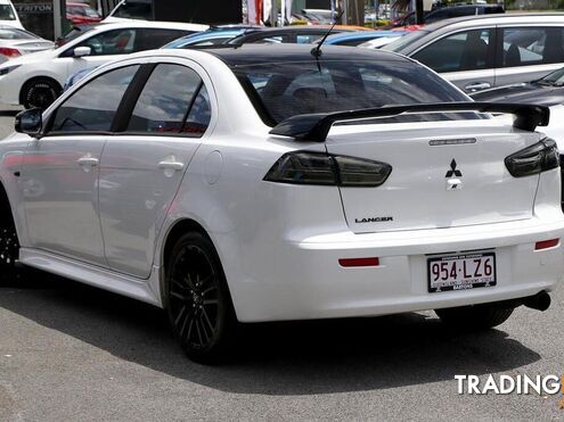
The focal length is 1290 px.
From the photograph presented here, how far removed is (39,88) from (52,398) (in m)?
16.6

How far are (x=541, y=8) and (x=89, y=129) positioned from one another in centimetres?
5964

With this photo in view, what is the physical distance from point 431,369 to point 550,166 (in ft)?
3.86

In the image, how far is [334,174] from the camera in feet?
19.1

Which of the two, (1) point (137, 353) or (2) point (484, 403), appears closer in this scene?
(2) point (484, 403)

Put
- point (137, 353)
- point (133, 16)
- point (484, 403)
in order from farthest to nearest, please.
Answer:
point (133, 16), point (137, 353), point (484, 403)

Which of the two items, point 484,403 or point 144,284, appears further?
point 144,284

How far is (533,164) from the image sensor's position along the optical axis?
20.8ft

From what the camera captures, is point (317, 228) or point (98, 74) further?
point (98, 74)

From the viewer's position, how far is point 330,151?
581cm

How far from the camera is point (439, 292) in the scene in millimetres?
5974

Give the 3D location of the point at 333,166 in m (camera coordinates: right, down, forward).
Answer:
(0.23, -0.20, 5.81)

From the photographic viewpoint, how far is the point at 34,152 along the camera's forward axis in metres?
7.90

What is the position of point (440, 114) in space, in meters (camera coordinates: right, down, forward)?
(0.77, -0.47, 6.27)

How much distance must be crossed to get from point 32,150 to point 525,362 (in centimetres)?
334

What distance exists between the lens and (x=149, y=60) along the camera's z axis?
720 centimetres

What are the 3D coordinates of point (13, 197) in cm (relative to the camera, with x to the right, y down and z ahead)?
(-171, -9, 819)

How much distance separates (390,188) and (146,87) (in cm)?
184

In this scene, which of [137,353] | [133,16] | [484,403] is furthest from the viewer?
[133,16]

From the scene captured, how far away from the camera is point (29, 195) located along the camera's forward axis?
7.98m

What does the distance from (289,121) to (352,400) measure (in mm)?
1305

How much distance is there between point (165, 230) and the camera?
654 centimetres

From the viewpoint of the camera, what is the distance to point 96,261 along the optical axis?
7341 mm
